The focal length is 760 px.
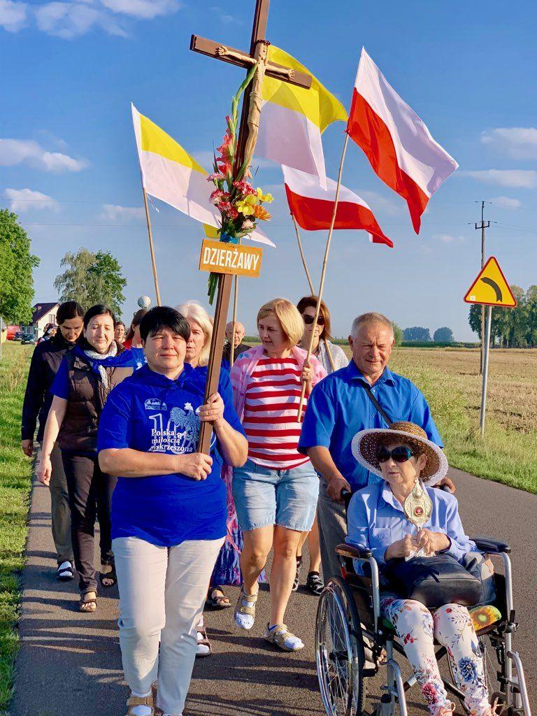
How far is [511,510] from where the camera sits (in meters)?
7.53

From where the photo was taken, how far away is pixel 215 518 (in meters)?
3.37

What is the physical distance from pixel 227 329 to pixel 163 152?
6.93 feet

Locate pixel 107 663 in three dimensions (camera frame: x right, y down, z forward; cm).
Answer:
(-87, 165, 409)

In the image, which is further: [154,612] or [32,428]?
[32,428]

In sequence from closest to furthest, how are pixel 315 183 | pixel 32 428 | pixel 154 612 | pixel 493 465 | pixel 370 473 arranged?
pixel 154 612 → pixel 370 473 → pixel 32 428 → pixel 315 183 → pixel 493 465

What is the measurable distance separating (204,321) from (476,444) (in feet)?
26.5

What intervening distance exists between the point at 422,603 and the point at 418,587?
0.21ft

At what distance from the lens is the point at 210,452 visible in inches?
141

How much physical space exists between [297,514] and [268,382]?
2.79 ft

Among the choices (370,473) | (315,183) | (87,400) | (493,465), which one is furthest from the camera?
(493,465)

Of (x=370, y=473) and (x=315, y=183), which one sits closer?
(x=370, y=473)

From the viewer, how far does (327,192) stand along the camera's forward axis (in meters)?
7.37

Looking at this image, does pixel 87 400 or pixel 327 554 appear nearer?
pixel 327 554

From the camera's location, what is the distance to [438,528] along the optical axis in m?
3.61

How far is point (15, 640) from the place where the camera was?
4273 millimetres

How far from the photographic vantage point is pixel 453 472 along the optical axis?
32.1 ft

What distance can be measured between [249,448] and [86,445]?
127cm

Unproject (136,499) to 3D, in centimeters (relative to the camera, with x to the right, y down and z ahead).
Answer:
(-57, 61, 325)

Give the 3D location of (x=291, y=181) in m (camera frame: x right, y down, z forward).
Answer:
(0.23, -1.74, 7.45)

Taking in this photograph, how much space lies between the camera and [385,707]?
289 centimetres

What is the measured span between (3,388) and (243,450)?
64.2ft

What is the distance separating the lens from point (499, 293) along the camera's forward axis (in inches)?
426
